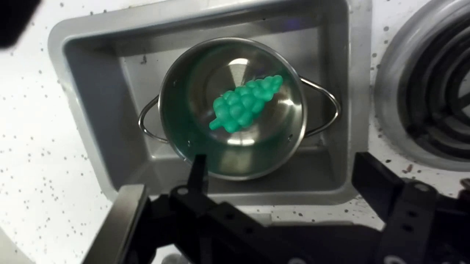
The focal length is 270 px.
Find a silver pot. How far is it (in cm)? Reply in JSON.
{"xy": [226, 61], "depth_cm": 26.7}
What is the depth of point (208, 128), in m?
0.286
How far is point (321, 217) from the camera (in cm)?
25.3
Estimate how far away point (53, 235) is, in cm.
32.6
